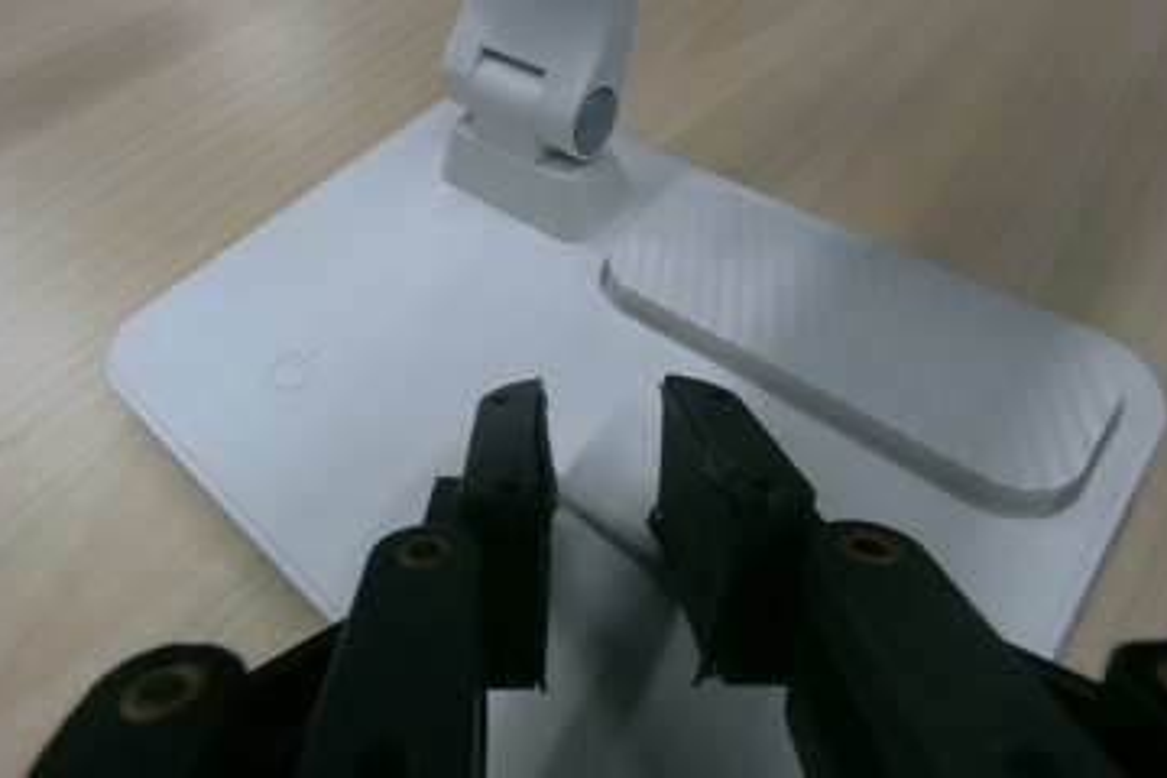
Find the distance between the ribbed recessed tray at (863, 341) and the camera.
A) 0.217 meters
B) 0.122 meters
B
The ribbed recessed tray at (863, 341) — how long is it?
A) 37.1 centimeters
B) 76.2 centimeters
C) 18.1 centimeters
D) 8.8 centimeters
D
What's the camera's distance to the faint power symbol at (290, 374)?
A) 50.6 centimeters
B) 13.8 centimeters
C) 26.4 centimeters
B
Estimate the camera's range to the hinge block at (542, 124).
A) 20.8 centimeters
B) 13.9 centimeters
B
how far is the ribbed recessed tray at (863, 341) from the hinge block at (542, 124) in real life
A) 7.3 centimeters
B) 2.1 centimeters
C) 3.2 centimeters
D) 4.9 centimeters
A
